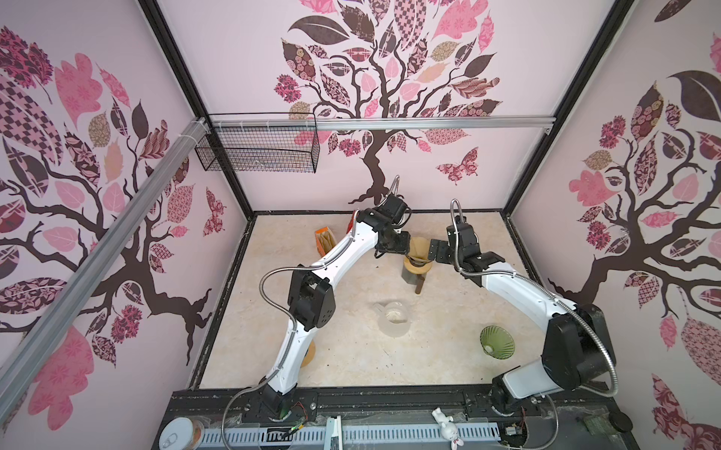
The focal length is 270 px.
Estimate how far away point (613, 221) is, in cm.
75.4
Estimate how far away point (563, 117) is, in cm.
91.6
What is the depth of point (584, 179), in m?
0.841
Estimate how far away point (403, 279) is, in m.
1.010
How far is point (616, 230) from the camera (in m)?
0.747
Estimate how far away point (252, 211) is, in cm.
123.6
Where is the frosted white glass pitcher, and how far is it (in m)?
(394, 320), 0.916 m
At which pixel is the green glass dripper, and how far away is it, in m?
(496, 342), 0.844 m
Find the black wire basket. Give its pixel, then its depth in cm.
(244, 143), 96.3 cm
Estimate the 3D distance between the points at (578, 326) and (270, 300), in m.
0.552
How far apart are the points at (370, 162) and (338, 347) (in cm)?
70.3
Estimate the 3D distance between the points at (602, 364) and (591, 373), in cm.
2.5
